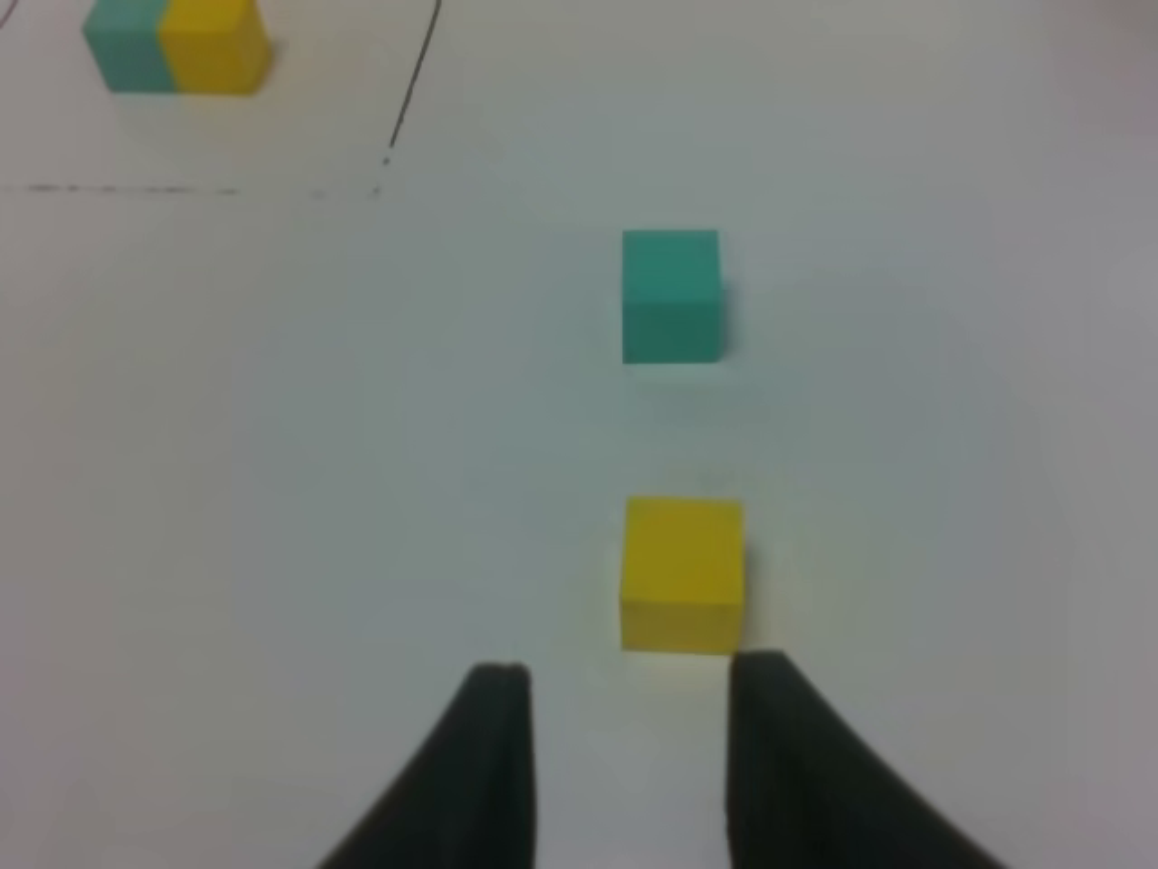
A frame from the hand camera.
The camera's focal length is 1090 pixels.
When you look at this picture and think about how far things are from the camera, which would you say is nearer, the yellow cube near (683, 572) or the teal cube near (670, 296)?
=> The yellow cube.
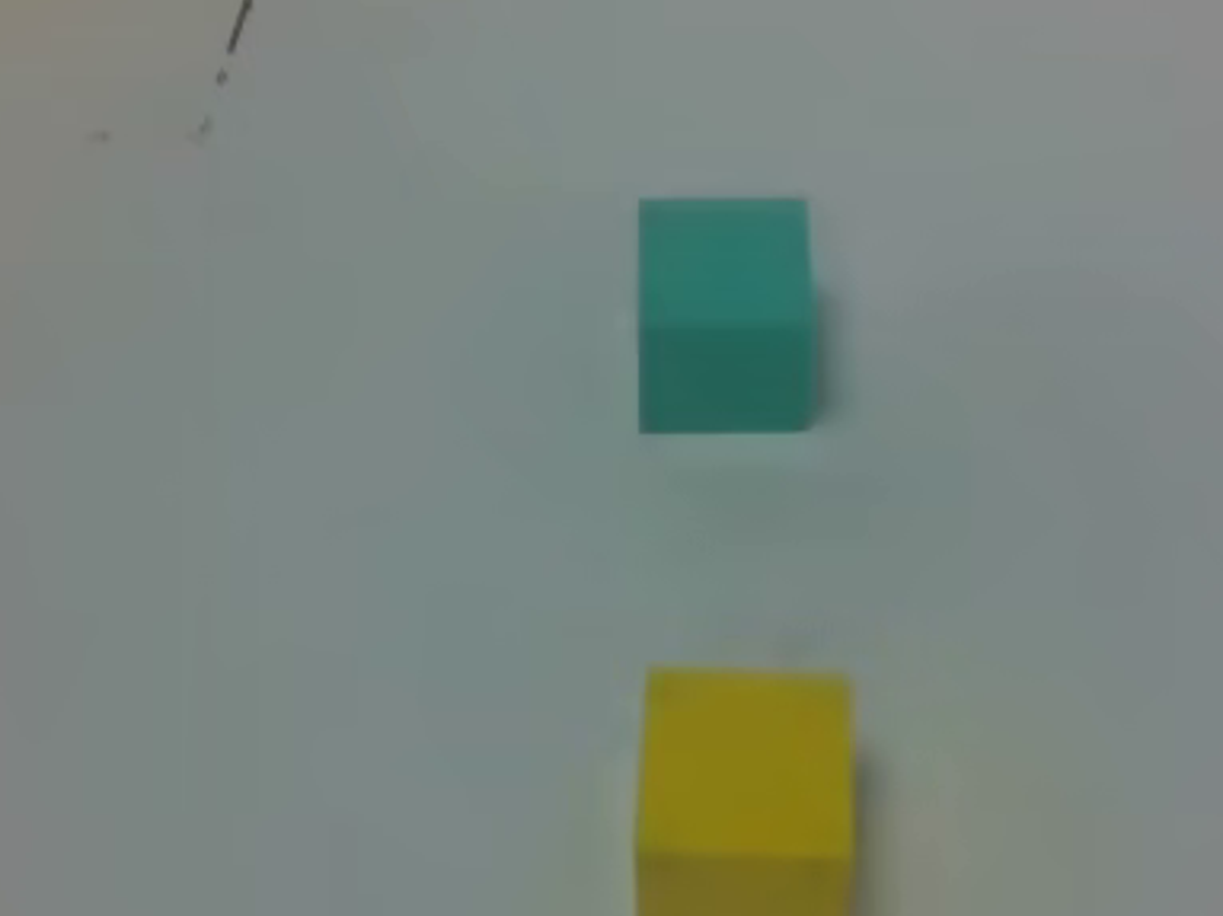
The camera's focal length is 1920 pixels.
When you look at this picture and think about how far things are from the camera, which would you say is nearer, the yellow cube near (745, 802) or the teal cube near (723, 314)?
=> The yellow cube.
